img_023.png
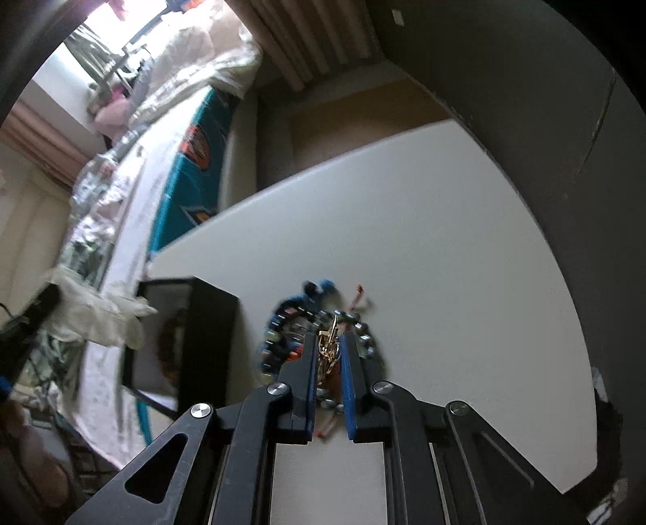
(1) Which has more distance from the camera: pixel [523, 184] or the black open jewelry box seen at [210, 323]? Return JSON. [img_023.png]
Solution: {"answer": "pixel [523, 184]"}
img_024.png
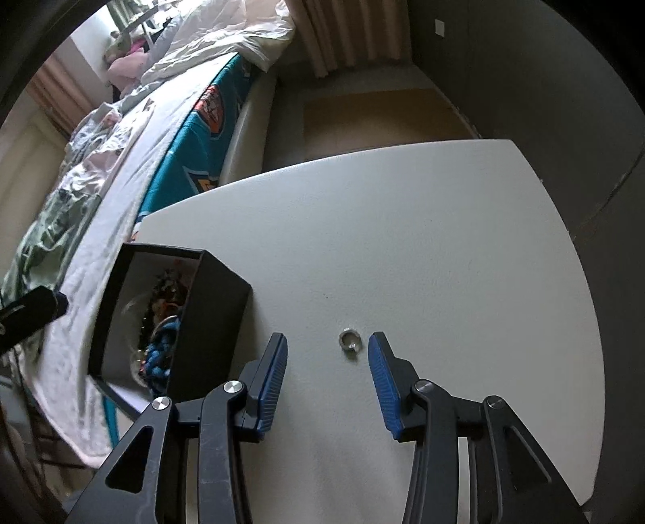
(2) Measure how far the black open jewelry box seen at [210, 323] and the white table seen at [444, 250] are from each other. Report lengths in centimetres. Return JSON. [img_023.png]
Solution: {"answer_cm": 19.0}
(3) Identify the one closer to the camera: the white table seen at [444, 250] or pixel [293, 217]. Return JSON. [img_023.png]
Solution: {"answer": "white table seen at [444, 250]"}
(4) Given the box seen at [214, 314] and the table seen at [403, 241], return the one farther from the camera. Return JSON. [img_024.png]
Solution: {"answer": "table"}
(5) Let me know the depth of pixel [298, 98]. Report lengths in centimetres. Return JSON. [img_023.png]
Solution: {"answer_cm": 113.1}
